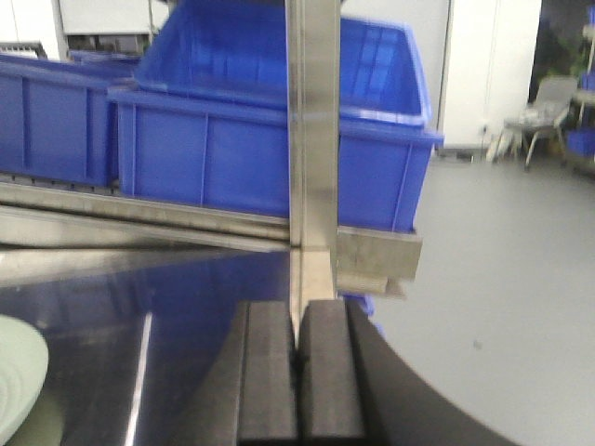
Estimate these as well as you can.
Of point (490, 300) and point (260, 334), which has the smaller depth?
1) point (260, 334)
2) point (490, 300)
1
Looking at this photo, what's the depth of point (468, 376)?
1) 99.1 cm
2) 164.7 cm
3) 273.8 cm
2
What's the length of the vector from point (117, 85) to point (384, 131)?
1) 38.1 cm
2) 79.6 cm
1
How much distance separates the camera from point (384, 131)?
1) 62.8 cm
2) 109.3 cm
1
Depth to point (165, 148), please.
1) 238.2 cm
2) 154.0 cm
3) 99.6 cm
4) 64.4 cm
4
Compute the depth of point (214, 150) in camera coordinates.
1) 64.5 cm
2) 37.9 cm
1
Between point (214, 150) and point (468, 376), how far is it?
1) 303.4 cm
2) 141.4 cm
2
For the log: distance between point (260, 334) and point (490, 300)?
1) 107.1 cm
2) 23.5 cm
3) 228.6 cm
4) 50.2 cm
3
